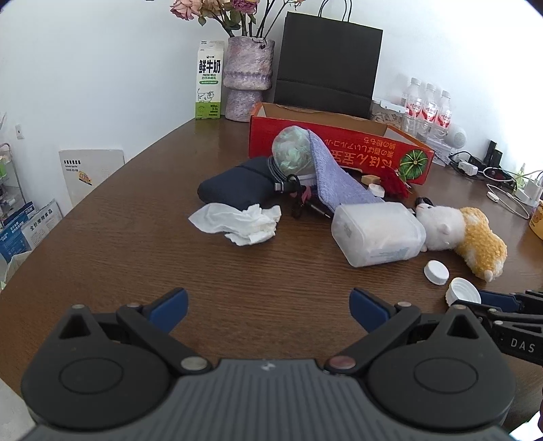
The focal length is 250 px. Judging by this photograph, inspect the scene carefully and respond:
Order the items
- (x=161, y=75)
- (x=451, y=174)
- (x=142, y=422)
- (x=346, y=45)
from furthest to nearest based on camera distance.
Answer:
(x=161, y=75)
(x=451, y=174)
(x=346, y=45)
(x=142, y=422)

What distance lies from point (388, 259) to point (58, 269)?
0.327 meters

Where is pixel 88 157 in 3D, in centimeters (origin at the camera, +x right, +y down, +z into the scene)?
(-77.3, -29.7, 85.6)

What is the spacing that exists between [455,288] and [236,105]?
2.098ft

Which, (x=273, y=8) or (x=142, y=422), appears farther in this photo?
(x=273, y=8)

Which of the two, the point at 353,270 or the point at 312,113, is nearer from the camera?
the point at 353,270

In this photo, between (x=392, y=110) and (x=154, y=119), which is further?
(x=154, y=119)

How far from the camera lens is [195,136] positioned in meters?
0.519

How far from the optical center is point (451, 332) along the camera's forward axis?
0.237ft

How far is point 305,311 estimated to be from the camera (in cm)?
18.9

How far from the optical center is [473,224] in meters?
0.233

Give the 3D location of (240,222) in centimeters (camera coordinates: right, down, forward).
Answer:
(-2.6, -0.4, 23.0)

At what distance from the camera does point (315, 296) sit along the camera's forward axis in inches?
7.93

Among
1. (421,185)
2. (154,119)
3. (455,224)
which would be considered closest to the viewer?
(455,224)

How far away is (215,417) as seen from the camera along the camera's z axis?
40 mm

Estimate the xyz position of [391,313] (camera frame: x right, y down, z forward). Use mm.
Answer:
(51, 36, 92)

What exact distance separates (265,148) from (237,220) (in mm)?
199

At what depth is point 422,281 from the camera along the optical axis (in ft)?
0.729

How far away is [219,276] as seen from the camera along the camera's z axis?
0.687 feet

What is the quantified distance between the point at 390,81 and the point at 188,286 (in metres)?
0.783

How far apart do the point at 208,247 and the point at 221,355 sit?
110mm

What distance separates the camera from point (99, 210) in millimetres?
266

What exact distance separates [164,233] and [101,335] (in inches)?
7.53
